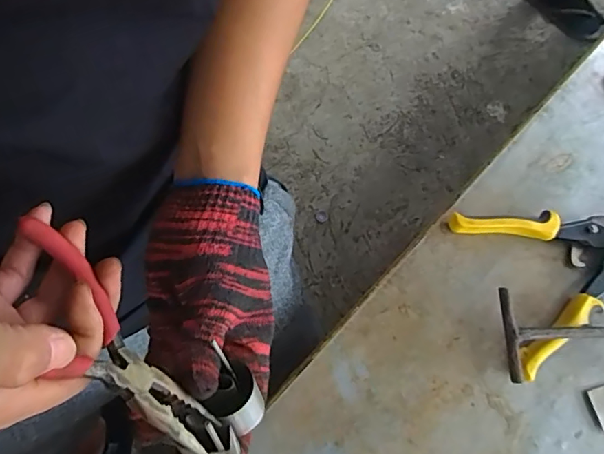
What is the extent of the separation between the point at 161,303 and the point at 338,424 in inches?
8.77

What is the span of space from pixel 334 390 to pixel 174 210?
24.7 centimetres

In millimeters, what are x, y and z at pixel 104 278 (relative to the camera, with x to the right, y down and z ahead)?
(-107, 27, 266)

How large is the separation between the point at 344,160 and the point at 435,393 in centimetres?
93.3

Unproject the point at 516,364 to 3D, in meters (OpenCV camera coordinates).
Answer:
(0.183, 0.115, 0.458)

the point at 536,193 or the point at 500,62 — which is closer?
the point at 536,193

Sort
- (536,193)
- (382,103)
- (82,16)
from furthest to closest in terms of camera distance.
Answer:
(382,103) > (536,193) > (82,16)

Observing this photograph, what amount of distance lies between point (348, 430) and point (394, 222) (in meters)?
0.909

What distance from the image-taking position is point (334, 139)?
136.6 cm

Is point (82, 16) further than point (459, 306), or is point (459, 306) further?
point (459, 306)

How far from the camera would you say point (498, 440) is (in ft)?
1.569

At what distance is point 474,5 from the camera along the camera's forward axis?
1551 millimetres

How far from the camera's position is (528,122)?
1.887 feet

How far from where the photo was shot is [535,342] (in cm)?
48.7

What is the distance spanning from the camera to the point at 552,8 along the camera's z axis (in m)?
1.596

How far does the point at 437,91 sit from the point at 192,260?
4.296 ft

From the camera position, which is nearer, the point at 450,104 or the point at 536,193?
the point at 536,193

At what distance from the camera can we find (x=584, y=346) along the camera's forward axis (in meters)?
0.511

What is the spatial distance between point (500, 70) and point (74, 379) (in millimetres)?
1518

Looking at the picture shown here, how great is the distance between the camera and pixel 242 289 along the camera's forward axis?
0.306 meters

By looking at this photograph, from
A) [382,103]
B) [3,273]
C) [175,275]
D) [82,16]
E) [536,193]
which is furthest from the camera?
[382,103]

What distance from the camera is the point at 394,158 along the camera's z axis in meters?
1.366

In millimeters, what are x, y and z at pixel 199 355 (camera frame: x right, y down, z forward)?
(-58, 71, 283)
